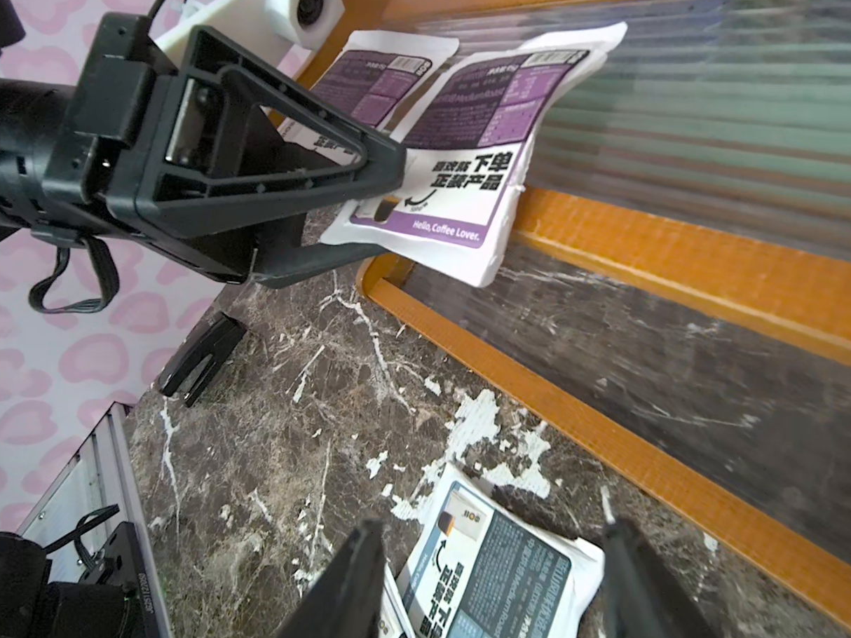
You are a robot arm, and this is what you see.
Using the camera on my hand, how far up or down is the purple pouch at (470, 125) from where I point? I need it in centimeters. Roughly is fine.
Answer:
5 cm up
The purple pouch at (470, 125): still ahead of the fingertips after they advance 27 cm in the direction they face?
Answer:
no
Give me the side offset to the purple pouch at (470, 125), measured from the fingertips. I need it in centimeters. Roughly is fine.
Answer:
1 cm left
